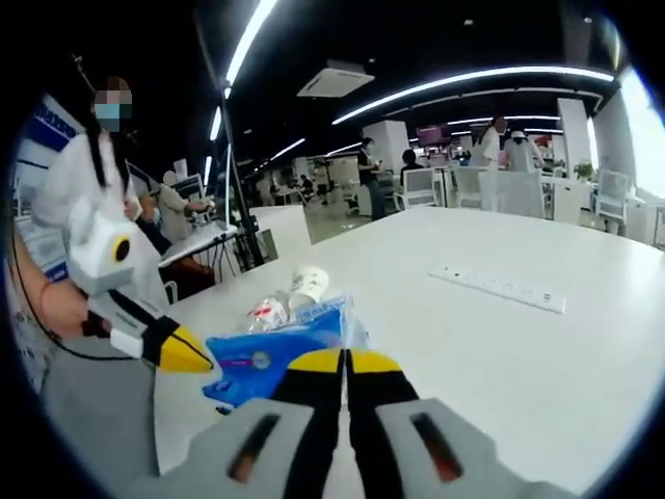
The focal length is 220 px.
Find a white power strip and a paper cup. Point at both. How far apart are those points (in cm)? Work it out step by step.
White power strip: at (462, 276), depth ≈ 39.6 cm
Paper cup: at (308, 288), depth ≈ 37.1 cm
Offset in the image plane ≈ 30.6 cm
Depth offset = 39.6 - 37.1 = 2.5 cm
Straight-line distance = sqrt(offset in the image plane^2 + depth offset^2) = sqrt(30.6^2 + 2.5^2) = 30.7 cm
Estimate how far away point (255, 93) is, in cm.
271.6
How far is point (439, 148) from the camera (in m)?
3.08
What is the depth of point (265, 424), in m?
0.05
